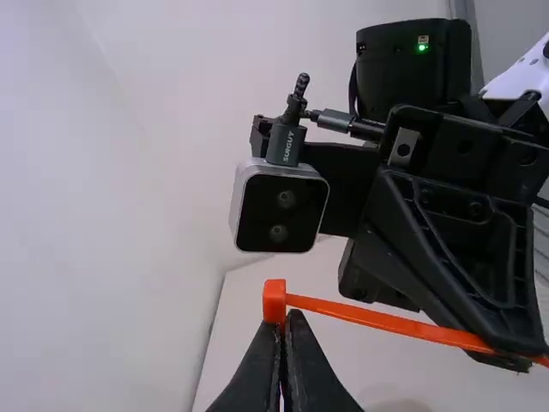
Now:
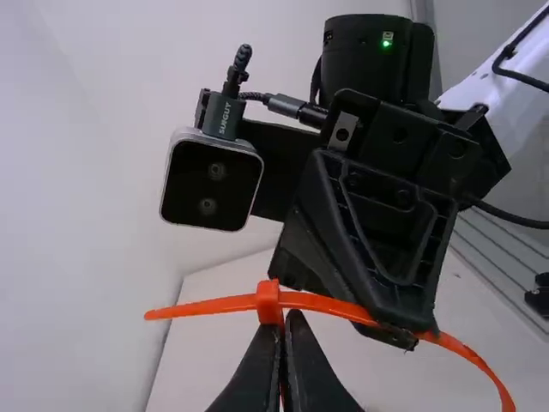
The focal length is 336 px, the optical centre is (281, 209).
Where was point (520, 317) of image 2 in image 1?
out of view
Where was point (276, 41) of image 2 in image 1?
[307, 44]
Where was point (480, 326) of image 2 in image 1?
hidden
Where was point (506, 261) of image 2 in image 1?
out of view
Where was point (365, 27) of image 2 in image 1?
moved
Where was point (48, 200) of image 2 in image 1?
[100, 207]
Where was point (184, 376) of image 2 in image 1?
[228, 373]
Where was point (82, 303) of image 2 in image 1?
[133, 303]
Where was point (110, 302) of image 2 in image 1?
[157, 302]
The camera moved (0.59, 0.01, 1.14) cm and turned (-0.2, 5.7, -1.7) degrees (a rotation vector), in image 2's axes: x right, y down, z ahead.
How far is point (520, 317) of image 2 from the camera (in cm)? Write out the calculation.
Same point in image 1: out of view, so can't triangulate
Depth ≈ 53.8 cm
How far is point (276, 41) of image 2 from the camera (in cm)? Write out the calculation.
Same point in image 1: (307, 44)
Lens distortion: small
With the camera's turn undone = (307, 44) rotated by (0.2, -5.7, 1.7) degrees = (278, 43)
Shift in x = 278 - 276 = 2 px, too small to triangulate
Depth ≈ 77.8 cm
